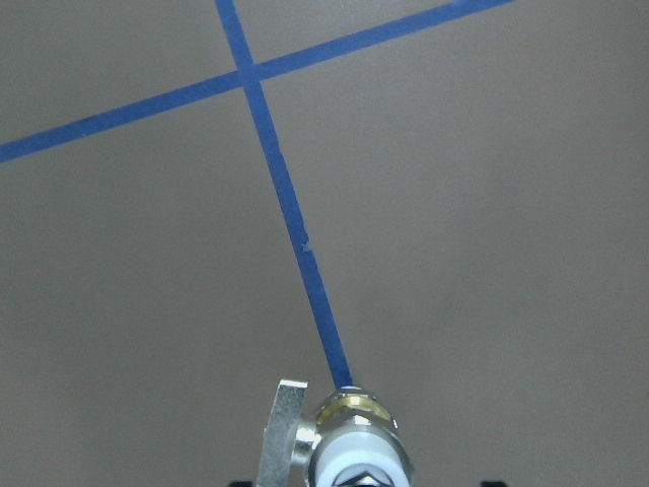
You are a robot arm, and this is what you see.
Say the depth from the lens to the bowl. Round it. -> I can't find the bowl in this picture.
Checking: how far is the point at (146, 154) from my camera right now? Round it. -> That's 26cm.
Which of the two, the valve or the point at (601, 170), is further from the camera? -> I think the point at (601, 170).
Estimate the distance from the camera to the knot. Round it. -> There isn't a knot in this view.
